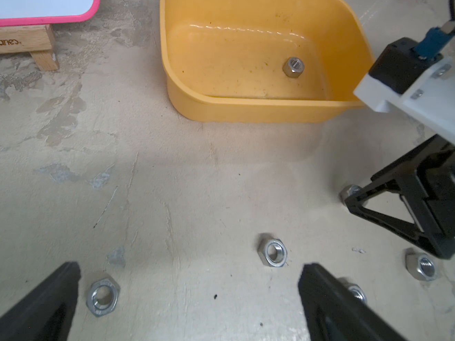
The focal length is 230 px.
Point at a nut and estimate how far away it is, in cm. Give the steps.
Pixel: (421, 267)
Edges: (406, 267), (435, 267)
Size in pixels = 435 - 406 = 29 px
True size: about 2.9 cm
Distance from the camera = focal length * true size / size in pixels = 230 * 2.9 / 29 = 23.0 cm
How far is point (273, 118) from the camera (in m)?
0.260
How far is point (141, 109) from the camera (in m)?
0.263
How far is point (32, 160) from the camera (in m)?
0.224
